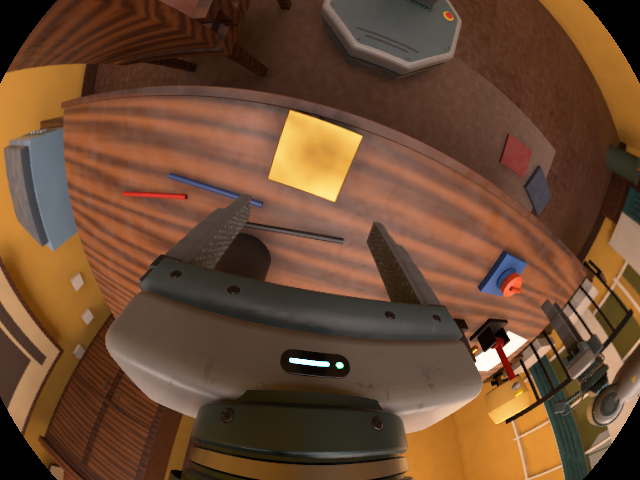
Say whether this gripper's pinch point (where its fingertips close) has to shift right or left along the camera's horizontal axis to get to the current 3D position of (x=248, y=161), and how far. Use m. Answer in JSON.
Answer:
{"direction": "left", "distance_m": 0.097}

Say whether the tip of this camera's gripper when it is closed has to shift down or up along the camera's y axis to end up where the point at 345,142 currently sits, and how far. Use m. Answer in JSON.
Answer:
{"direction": "up", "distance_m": 0.090}

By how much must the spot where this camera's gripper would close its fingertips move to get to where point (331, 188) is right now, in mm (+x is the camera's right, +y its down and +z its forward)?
(22, -42, 46)

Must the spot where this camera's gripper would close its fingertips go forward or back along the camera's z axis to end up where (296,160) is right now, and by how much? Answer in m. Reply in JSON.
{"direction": "forward", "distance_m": 0.030}

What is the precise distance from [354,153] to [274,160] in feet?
0.307

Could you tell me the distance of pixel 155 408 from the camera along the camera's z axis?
0.878 meters

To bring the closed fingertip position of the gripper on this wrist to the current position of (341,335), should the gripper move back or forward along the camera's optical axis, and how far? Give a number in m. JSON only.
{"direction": "back", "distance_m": 0.142}

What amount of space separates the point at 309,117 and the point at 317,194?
0.306 feet

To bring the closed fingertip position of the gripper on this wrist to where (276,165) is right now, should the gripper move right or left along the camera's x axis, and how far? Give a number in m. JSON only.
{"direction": "left", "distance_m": 0.043}

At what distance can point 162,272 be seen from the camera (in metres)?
0.065

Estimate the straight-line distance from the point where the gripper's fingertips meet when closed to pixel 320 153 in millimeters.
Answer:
83

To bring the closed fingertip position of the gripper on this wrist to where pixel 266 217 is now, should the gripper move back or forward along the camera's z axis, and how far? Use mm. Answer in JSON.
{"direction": "forward", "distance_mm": 130}

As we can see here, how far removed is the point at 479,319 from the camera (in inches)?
18.60

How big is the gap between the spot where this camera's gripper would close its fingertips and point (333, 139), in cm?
9.7

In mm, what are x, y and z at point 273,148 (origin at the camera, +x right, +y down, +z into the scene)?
(-66, -130, 281)

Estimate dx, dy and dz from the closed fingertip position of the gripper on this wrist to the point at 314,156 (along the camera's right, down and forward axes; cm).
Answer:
(0.2, -7.6, 2.7)

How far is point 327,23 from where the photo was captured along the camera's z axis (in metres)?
0.544

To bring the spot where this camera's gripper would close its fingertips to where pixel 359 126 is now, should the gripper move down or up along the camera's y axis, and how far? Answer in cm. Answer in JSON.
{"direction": "up", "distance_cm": 12.8}

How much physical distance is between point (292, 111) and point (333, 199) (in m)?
0.117

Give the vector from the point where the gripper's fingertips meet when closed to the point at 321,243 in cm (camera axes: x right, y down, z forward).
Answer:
(1.1, 2.6, 15.1)
